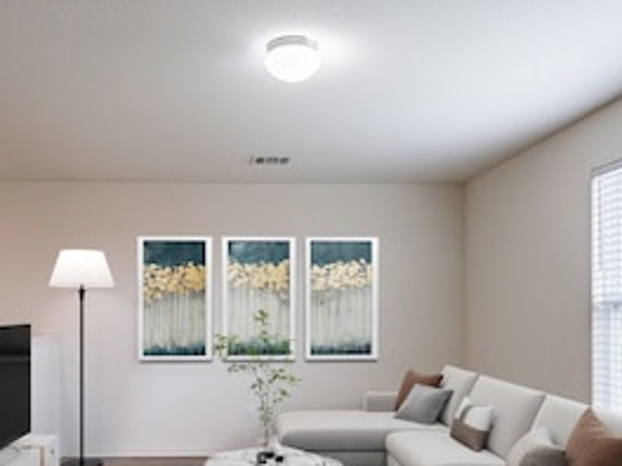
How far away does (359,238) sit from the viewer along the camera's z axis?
6.15 meters

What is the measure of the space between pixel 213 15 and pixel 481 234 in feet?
12.6

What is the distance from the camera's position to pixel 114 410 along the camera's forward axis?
556cm

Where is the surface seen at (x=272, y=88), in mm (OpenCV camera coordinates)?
(-234, -764, 3613)

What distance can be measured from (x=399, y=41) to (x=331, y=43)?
309mm

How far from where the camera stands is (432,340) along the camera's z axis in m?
6.15

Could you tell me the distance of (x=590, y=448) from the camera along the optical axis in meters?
2.80

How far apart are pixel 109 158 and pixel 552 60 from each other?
3.27m

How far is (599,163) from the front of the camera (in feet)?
13.6

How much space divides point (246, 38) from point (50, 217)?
3584 millimetres

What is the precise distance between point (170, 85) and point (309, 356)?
322cm

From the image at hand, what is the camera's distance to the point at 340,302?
6.07 m

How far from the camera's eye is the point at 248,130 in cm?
439

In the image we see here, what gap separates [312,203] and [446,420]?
2393 millimetres

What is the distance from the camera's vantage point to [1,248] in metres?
5.66

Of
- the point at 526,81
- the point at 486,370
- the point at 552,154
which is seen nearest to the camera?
the point at 526,81

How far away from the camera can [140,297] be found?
18.9ft

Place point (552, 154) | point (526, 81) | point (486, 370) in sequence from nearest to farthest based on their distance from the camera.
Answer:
point (526, 81) → point (552, 154) → point (486, 370)

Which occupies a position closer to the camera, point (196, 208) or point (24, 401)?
point (24, 401)

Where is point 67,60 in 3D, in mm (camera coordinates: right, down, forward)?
(-1196, -811, 3112)

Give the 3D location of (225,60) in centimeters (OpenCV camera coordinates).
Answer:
(-44, -81, 319)

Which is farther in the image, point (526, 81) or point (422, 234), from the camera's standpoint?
point (422, 234)

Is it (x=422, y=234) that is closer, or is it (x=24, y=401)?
(x=24, y=401)
